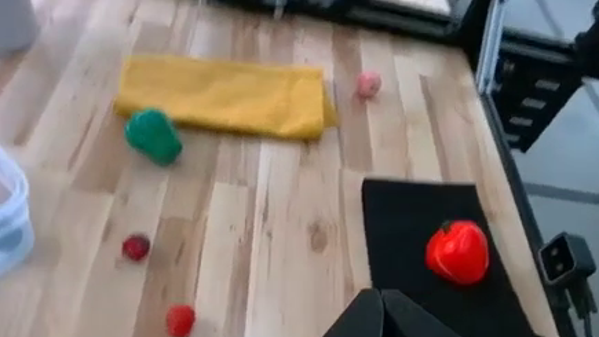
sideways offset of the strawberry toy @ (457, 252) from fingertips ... Right: 3.7 inches.
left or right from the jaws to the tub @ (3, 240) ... Left.
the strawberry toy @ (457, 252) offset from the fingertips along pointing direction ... 11.7 inches.
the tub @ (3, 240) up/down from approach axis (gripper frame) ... Down: 2.3 inches.
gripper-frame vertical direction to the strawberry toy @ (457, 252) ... Down.
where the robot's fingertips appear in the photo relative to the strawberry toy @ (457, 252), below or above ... Below.
